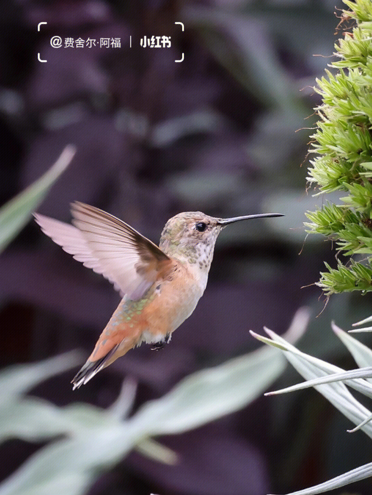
Input: whats closer to the camera the hummingbird or the point at (368,101)
Output: the point at (368,101)
Input: What depth would a depth sensor at the camera report for the point at (340,281)?
Output: 0.276 m
Input: How far away from the viewer does the point at (357,243) sit?
Output: 0.268 m
Input: At what distance from the camera does the point at (337,106) appear?
Output: 0.267 m
